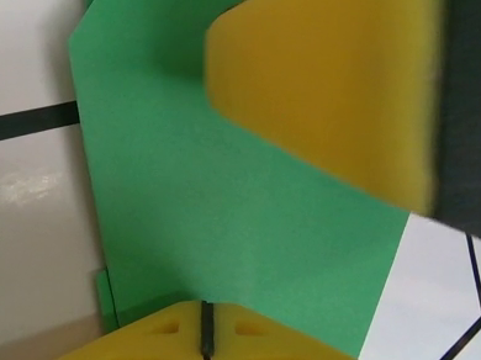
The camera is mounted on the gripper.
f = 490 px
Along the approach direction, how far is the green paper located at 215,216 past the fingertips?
Something like 0.6in.
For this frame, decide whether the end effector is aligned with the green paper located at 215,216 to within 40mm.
yes
